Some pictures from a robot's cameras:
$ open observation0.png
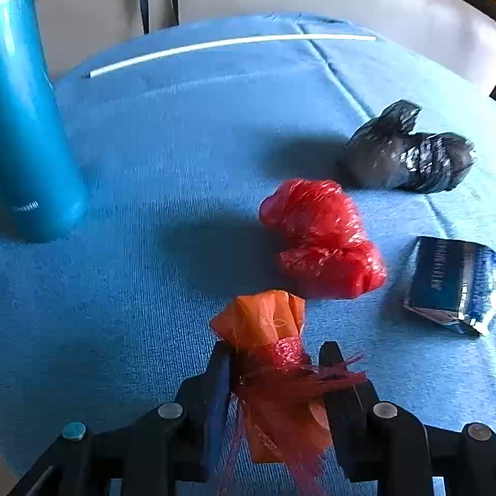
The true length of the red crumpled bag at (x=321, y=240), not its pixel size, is 7.0cm.
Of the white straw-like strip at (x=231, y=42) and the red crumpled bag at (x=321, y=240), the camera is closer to the red crumpled bag.
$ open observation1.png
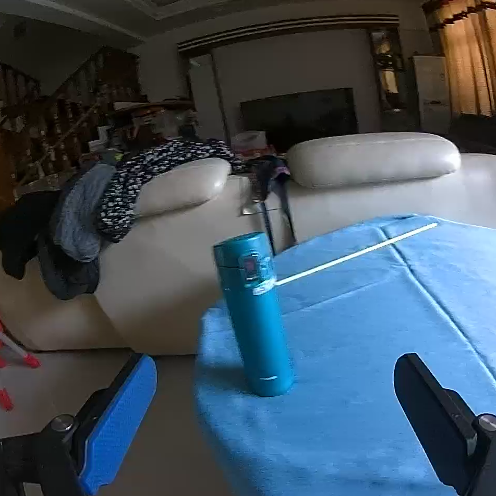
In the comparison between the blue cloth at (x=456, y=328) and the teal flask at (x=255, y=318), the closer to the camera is the teal flask.
